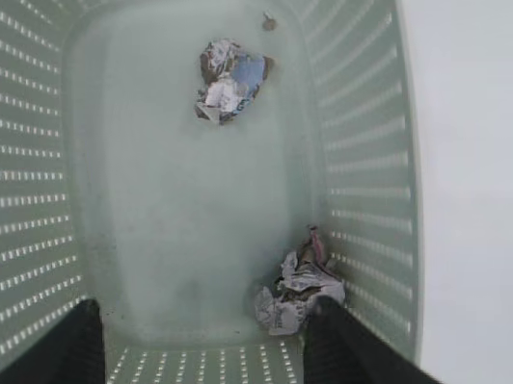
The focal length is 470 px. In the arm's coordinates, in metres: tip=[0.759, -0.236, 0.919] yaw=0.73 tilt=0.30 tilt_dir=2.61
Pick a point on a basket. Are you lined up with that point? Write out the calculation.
Basket: pixel (1, 192)
Spot straight below the gripper: (220, 229)
Offset right in the picture: about -0.086 m
Offset up in the picture: about 0.024 m
Picture right, in the arm's axes = (cos(yaw), sin(yaw)) = (cos(0.73), sin(0.73)) = (0.745, 0.667)
Picture up, in the arm's axes = (-sin(yaw), cos(yaw)) = (-0.667, 0.745)
Move = offset right * picture right + offset up * picture up = -0.086 * (0.745, 0.667) + 0.024 * (-0.667, 0.745) = (-0.080, -0.039) m
Goal = tip + move = (0.759, -0.236) + (-0.080, -0.039) = (0.679, -0.275) m
Distance to move = sqrt((-0.080)^2 + (-0.039)^2) = 0.089 m
Lined up (within 0.02 m)? 0.089 >= 0.02, so no
